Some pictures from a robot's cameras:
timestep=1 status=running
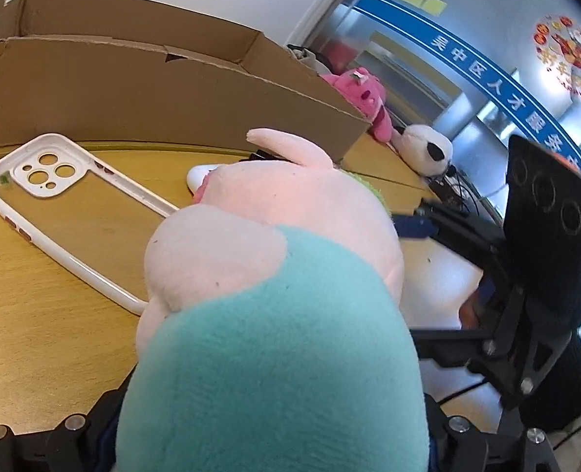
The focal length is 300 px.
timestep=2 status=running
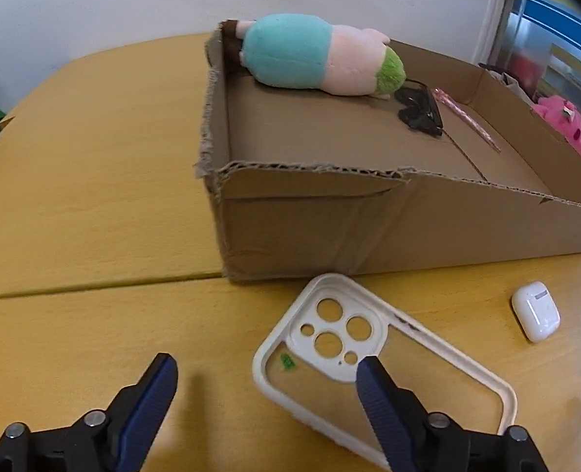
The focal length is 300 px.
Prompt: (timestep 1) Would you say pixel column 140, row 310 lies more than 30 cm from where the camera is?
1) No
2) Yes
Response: 1)

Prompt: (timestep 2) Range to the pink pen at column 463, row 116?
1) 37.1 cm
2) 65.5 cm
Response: 1)

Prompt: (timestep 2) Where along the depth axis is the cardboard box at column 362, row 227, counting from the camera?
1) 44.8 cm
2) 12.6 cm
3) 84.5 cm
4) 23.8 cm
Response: 2)

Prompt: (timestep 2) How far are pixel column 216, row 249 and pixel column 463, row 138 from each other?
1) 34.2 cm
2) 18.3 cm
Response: 1)

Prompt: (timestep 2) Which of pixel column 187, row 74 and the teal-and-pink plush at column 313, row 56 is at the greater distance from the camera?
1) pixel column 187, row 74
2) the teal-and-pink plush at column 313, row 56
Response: 1)

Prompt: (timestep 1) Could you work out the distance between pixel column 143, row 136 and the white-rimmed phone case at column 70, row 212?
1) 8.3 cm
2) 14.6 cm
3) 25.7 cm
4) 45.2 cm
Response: 1)

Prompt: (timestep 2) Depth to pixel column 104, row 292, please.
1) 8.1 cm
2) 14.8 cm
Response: 2)

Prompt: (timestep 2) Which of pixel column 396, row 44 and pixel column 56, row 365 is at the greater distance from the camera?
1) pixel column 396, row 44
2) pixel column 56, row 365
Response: 1)

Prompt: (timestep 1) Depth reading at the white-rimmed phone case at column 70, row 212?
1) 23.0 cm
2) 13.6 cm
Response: 2)

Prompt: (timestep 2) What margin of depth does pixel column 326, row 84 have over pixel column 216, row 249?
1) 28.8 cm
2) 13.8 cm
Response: 2)

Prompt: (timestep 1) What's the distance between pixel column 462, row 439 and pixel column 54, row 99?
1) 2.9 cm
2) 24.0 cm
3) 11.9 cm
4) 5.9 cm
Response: 2)

